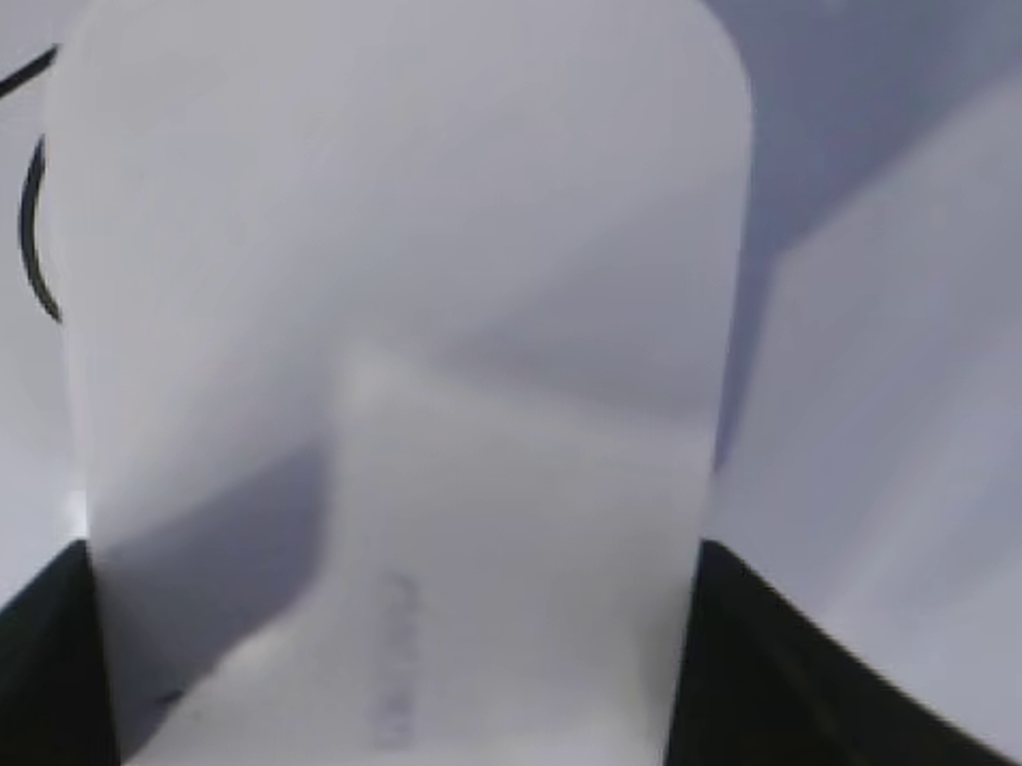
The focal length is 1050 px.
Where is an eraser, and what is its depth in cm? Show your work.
Location: (396, 336)
Opposite edges: (80, 445), (711, 445)
Size in pixels = 711 − 80 = 631 px
Actual size ≈ 5.9 cm
Depth = focal length × actual size / size in pixels = 1050 × 5.9 / 631 = 9.8 cm
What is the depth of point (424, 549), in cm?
10.4
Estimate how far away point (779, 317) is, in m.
0.172
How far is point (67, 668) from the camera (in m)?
0.095
